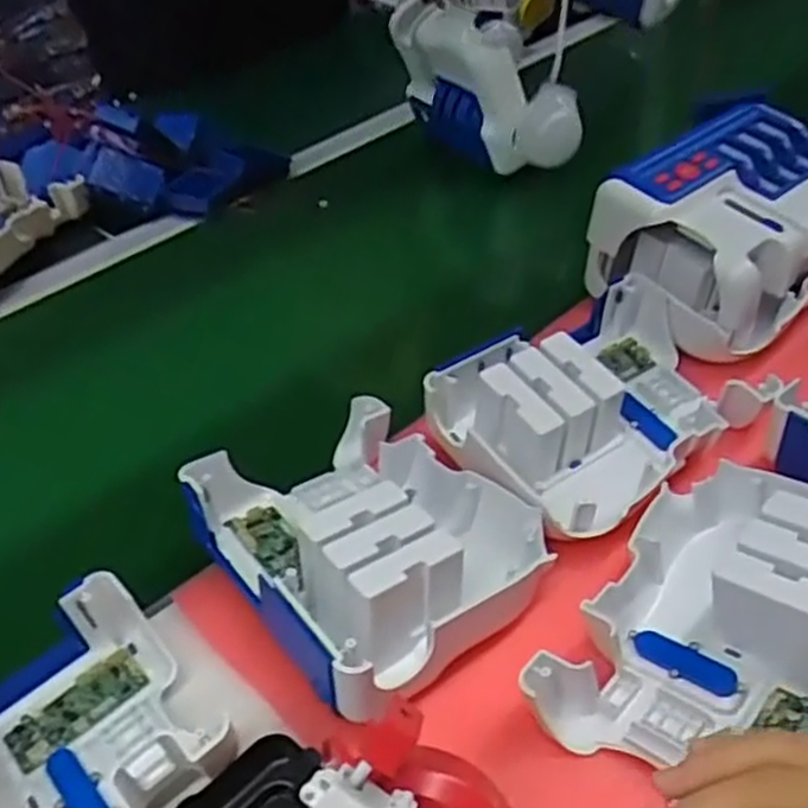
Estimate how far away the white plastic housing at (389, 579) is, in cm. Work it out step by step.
Edges: (220, 449), (410, 697)
True span ≈ 17.1 cm
Span in pixels = sqrt((410 - 220)^2 + (697 - 449)^2) = 312 px
Focal length ≈ 840 px
Distance from the camera = focal length * true span / span in pixels = 840 * 17.1 / 312 = 46.0 cm
